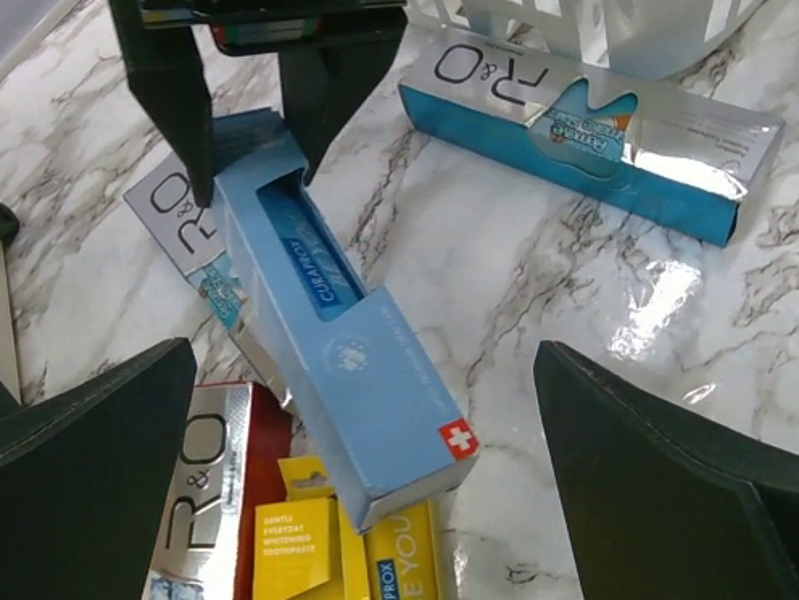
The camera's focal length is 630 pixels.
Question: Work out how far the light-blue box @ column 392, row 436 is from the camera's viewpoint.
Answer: Approximately 174 mm.

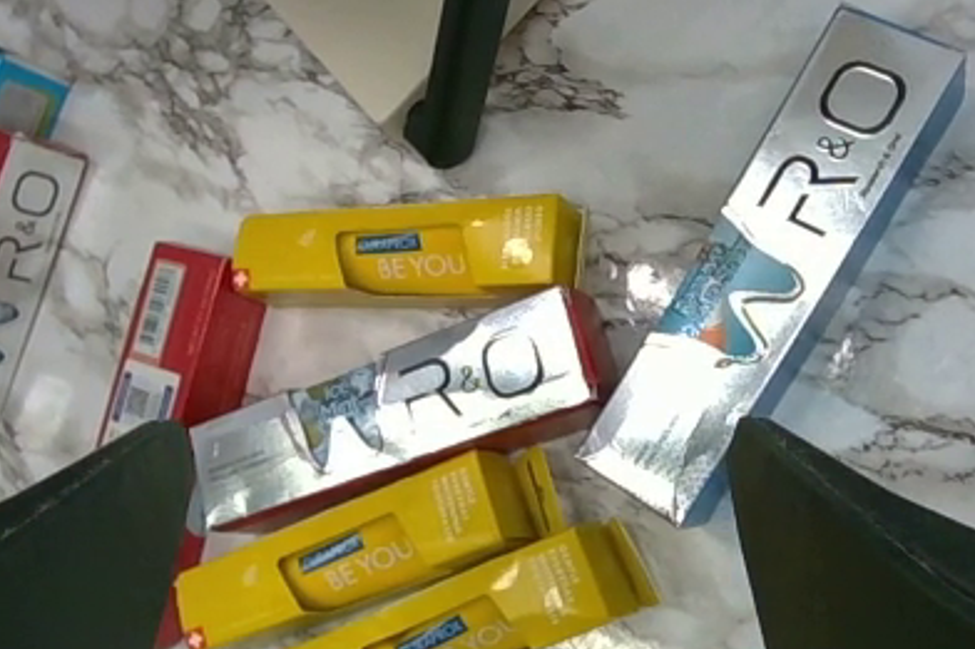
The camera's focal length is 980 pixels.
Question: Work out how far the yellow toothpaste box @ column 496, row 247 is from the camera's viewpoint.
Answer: Approximately 389 mm.

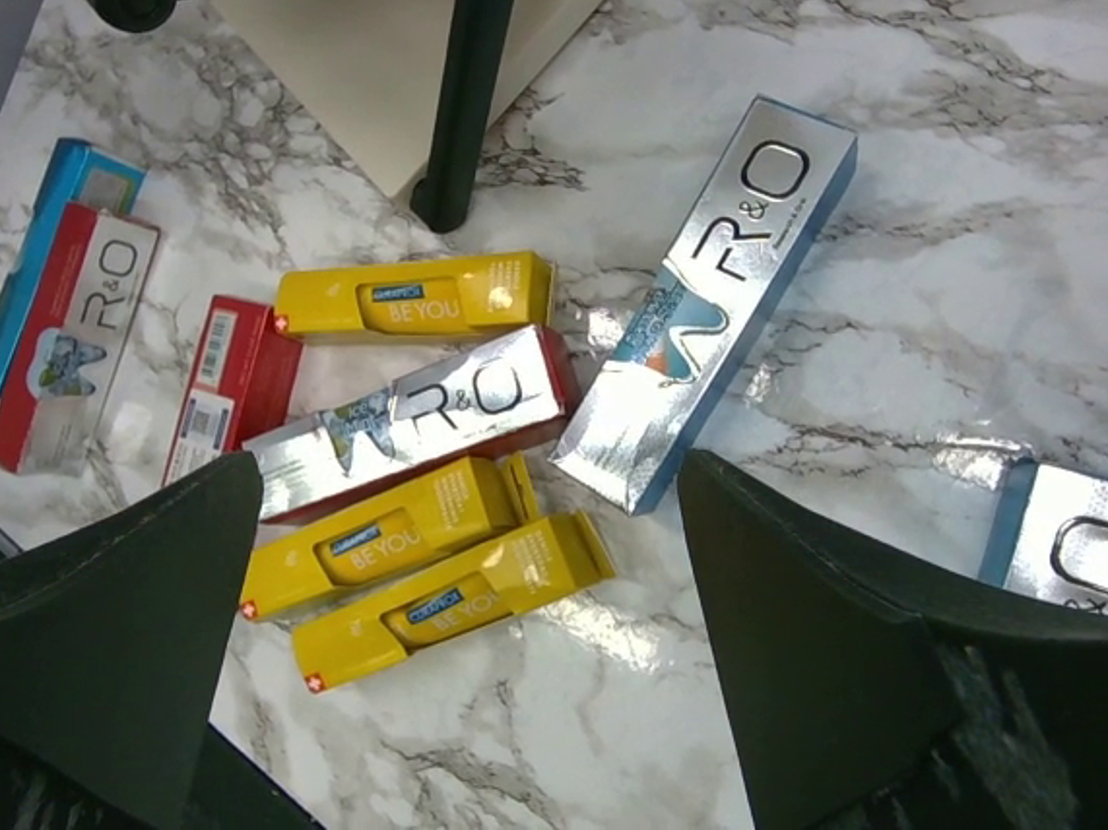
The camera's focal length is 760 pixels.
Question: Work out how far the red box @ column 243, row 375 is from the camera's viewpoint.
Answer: Approximately 434 mm.

